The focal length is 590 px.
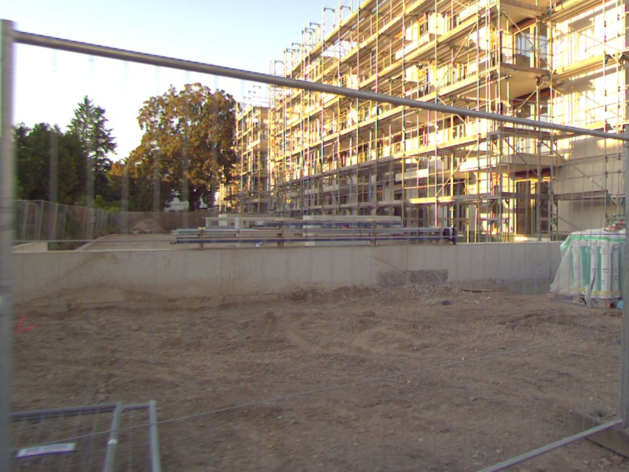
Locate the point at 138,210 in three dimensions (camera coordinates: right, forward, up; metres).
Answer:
(-18.03, 65.23, 2.62)

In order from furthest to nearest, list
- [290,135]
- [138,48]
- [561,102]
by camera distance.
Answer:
1. [290,135]
2. [561,102]
3. [138,48]

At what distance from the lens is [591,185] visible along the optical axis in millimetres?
18509

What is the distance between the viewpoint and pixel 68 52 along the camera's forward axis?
74.8 inches

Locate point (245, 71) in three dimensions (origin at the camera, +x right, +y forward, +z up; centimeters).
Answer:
(-24, 220, 58)

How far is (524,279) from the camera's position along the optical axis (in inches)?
452

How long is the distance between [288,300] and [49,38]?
8243 millimetres

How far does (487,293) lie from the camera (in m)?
10.2

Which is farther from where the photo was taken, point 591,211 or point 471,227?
point 471,227

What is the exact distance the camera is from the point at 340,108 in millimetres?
41755

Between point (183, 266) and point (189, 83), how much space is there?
65.7 meters

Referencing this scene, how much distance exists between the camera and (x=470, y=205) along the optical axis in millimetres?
22942

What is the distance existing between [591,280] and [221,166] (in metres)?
61.8

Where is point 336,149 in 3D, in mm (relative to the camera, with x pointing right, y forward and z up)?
(1623, 41488, 5844)

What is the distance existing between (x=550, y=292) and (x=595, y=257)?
4.65 feet

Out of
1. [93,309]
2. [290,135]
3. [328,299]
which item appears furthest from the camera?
[290,135]

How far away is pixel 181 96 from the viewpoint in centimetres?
6980

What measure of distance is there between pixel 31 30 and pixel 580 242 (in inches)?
352

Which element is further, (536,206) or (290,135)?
(290,135)

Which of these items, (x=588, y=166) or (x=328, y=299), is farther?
(x=588, y=166)

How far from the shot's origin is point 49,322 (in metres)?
8.32

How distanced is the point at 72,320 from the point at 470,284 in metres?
6.70

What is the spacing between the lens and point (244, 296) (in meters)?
9.93
